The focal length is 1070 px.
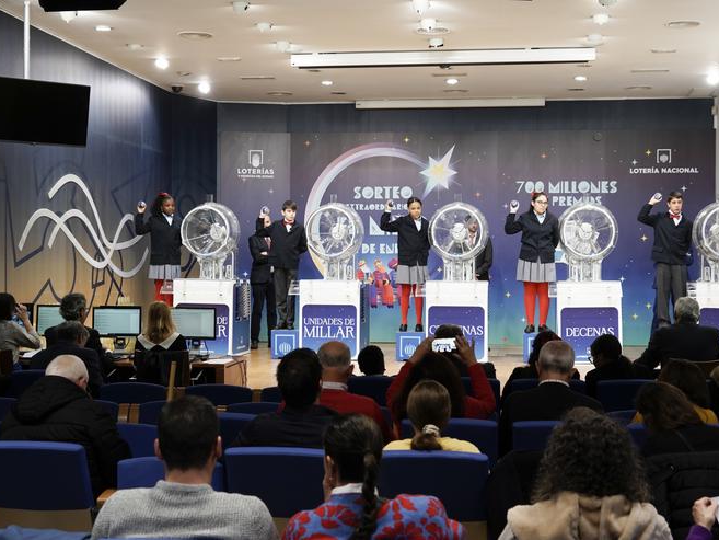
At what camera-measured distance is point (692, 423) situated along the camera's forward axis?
3.65 m

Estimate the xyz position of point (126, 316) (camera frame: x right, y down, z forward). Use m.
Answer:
(-2.00, 0.40, 9.20)

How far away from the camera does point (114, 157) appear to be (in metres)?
12.8

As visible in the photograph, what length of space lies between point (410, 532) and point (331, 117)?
13.2 meters

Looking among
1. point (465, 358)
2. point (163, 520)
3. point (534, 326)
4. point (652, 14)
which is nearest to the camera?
point (163, 520)

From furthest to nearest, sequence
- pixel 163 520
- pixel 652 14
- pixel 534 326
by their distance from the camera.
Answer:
1. pixel 534 326
2. pixel 652 14
3. pixel 163 520

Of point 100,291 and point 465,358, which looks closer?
point 465,358

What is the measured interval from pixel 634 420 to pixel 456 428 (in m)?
0.77

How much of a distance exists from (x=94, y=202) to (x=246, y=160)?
3.30m

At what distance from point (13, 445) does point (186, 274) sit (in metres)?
11.3

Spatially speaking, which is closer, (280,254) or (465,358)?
(465,358)

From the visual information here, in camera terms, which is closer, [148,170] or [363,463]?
[363,463]

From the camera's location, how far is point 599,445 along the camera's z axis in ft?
8.16

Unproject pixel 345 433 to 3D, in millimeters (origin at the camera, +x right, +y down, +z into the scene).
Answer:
(-35, 404, 2643)

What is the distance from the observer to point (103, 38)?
1124cm

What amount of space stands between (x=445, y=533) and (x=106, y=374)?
19.2 ft

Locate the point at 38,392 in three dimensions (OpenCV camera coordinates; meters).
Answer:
(-1.23, 0.47, 4.10)

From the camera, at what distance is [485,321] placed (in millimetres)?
11107

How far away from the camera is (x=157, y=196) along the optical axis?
550 inches

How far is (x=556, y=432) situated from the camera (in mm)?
2562

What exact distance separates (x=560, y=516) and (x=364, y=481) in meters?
0.46

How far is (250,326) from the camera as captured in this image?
43.0ft

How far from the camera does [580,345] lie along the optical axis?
36.5 ft
